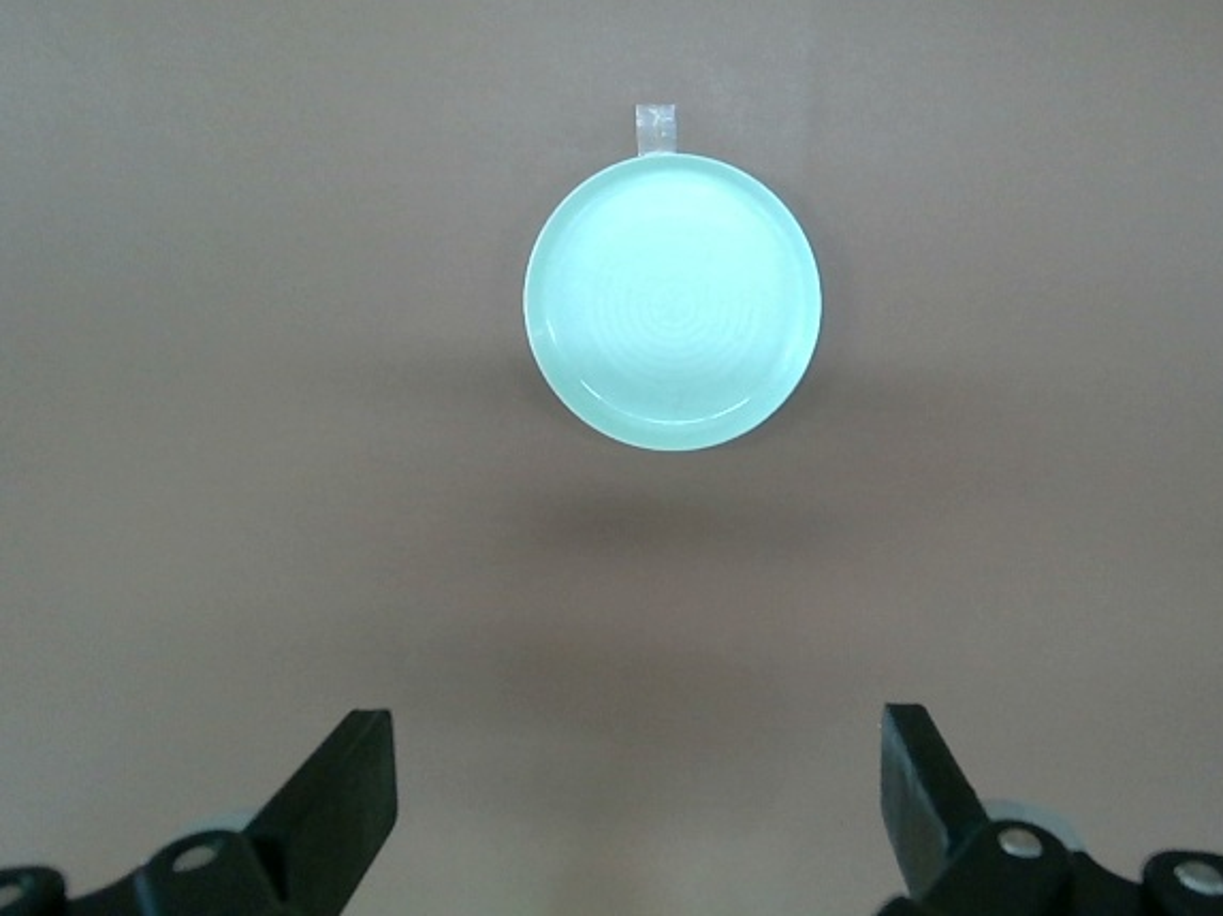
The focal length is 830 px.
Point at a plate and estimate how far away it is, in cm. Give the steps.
Position in the image: (671, 302)
Endpoints: (523, 302), (820, 302)
Size in the image = 820 - 523 = 297 px
Actual size ≈ 18.5 cm
Depth = focal length * actual size / size in the image = 830 * 18.5 / 297 = 51.7 cm
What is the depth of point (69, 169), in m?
0.510
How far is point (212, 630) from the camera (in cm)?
58.2
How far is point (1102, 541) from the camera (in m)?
0.561
